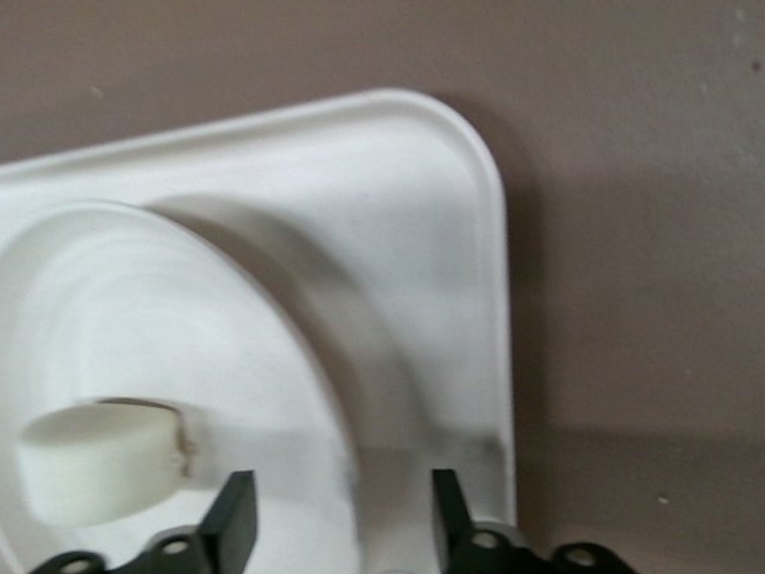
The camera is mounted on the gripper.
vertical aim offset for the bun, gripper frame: 0.3 centimeters up
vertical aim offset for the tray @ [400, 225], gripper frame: 8.5 centimeters up
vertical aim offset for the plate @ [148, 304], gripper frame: 5.6 centimeters up
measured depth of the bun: 17.8 centimeters
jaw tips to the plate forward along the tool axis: 4.3 centimeters
